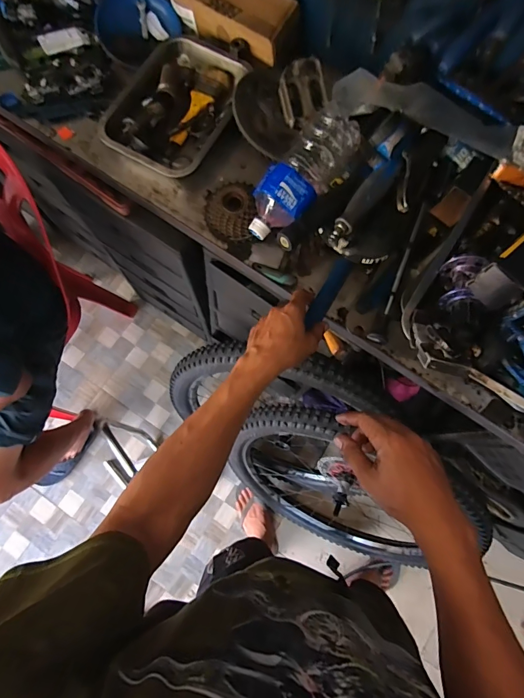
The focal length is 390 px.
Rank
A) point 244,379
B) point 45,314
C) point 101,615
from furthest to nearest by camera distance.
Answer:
point 45,314 → point 244,379 → point 101,615

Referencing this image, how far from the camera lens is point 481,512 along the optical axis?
2.609 ft

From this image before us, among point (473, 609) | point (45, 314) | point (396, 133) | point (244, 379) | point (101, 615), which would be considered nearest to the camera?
point (101, 615)

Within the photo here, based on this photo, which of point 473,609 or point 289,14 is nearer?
point 473,609

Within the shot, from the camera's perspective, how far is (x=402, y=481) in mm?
377

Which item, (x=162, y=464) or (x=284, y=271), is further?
(x=284, y=271)

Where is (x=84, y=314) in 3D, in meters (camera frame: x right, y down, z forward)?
(-0.646, -0.124, 1.423)

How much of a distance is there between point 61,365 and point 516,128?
140.3 centimetres

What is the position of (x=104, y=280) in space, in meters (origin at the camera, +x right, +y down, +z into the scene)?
(-0.616, -0.266, 1.520)

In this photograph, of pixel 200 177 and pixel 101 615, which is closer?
pixel 101 615

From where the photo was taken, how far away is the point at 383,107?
597 mm

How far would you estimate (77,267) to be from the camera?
59.31 inches

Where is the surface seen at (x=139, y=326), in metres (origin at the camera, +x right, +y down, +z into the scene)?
(-0.458, -0.083, 1.457)

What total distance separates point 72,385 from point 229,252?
1.013 metres

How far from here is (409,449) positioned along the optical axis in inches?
15.38

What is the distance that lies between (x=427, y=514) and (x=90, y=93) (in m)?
0.809

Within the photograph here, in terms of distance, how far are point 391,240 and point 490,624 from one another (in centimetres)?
48.5

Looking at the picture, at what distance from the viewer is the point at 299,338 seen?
1.651 ft

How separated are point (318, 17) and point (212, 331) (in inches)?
30.76

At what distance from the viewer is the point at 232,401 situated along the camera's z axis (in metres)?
0.454

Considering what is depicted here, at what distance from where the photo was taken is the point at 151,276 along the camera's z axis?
112.3 cm

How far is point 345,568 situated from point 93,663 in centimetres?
122.2

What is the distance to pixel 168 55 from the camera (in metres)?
0.680
